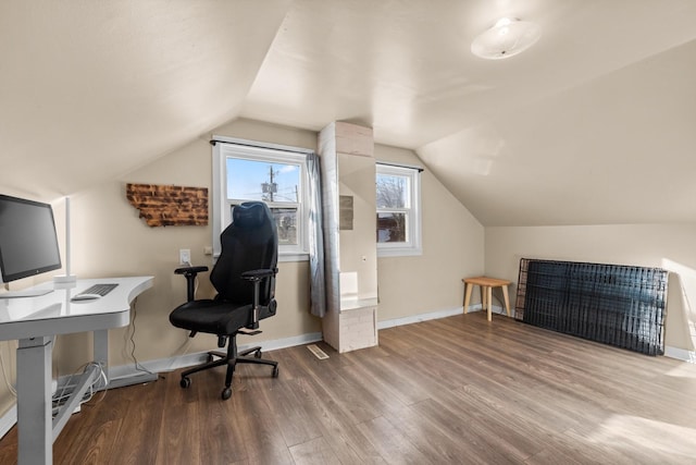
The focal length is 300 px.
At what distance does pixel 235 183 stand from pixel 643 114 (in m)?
3.29

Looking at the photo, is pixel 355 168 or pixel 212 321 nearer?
pixel 212 321

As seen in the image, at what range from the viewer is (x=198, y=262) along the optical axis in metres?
2.64

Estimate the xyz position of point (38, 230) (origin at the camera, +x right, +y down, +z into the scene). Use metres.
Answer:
(-1.78, -0.01, 1.71)

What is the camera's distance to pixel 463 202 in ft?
13.9

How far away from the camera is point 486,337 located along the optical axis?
3246 mm

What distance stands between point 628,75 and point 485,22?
3.90 feet

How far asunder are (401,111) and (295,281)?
1940mm

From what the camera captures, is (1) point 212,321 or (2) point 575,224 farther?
(2) point 575,224

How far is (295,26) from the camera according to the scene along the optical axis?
1.57 meters

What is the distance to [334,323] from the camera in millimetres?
2938

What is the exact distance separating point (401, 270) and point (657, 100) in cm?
264

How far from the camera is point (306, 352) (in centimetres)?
287

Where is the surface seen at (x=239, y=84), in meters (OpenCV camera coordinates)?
(-0.73, -1.00, 2.00)

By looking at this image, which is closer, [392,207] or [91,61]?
[91,61]

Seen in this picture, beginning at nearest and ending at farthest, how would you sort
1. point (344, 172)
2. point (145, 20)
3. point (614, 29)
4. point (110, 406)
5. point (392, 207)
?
point (145, 20) < point (614, 29) < point (110, 406) < point (344, 172) < point (392, 207)

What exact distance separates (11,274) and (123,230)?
107cm

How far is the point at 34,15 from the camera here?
2.38 feet

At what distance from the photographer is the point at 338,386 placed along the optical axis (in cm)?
224

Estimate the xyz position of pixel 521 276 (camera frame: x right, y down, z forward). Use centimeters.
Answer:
(228, 57, 390)

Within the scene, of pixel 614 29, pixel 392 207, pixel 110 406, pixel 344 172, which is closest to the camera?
pixel 614 29

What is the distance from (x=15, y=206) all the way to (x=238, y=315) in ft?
4.26

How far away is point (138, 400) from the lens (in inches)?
80.5
